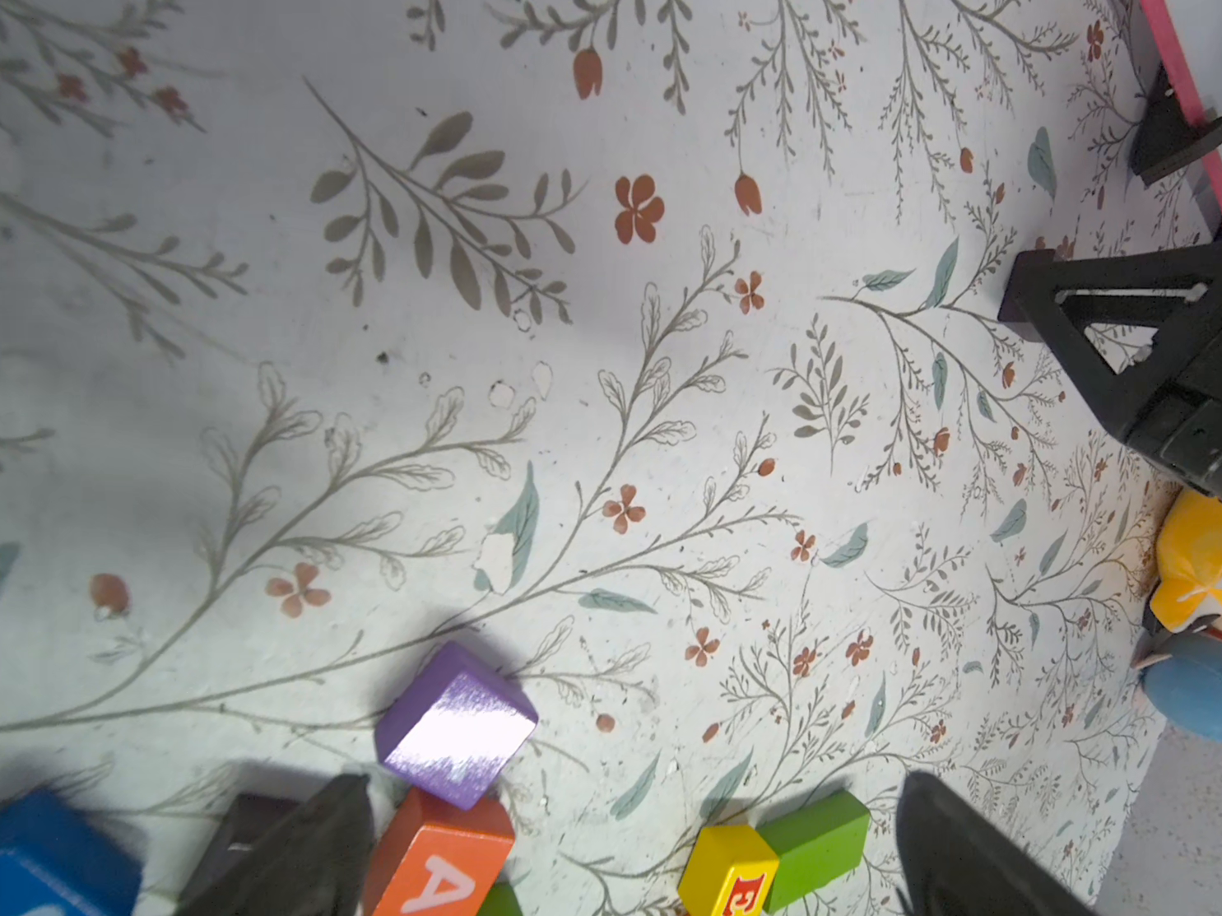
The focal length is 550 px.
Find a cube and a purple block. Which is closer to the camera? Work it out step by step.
Cube: at (732, 866), depth: about 20.7 cm
Purple block: at (453, 728), depth: about 14.0 cm
Comparison: 14.0 < 20.7
Closer to the camera: purple block
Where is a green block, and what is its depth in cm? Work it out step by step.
Pixel: (815, 838)
Edge pixels: (792, 813), (827, 883)
Apparent size = sqrt((827 - 792)^2 + (883 - 813)^2) = 78 px
Physical size: about 3.6 cm
Distance = focal length * physical size / apparent size = 550 * 3.6 / 78 = 25.4 cm
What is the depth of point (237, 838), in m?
0.123
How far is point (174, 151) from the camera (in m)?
0.103
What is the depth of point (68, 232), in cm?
9.8
